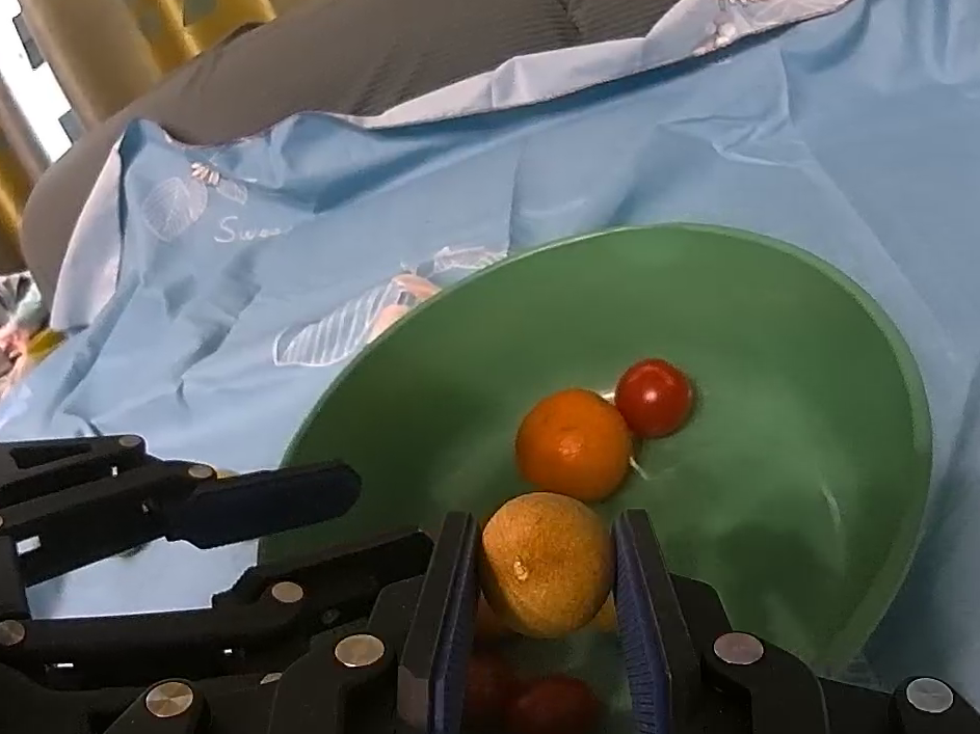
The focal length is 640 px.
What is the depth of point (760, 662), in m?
0.073
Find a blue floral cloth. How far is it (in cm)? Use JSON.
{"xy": [968, 100], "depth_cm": 39.2}
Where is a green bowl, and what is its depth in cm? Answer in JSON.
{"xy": [789, 493], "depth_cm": 21.3}
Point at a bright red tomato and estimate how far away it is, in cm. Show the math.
Pixel: (656, 395)
Edges: (631, 367), (678, 428)
Apparent size = √((678 - 631)² + (428 - 367)²) = 77 px
Physical size ≈ 3.1 cm
Depth = focal length · physical size / apparent size = 640 · 3.1 / 77 = 25.8 cm
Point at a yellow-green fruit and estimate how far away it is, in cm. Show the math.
Pixel: (547, 553)
Edges: (540, 636), (553, 494)
Apparent size = √((553 - 540)² + (636 - 494)²) = 143 px
Physical size ≈ 2.5 cm
Depth = focal length · physical size / apparent size = 640 · 2.5 / 143 = 11.2 cm
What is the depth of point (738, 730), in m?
0.066
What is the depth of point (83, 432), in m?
0.389
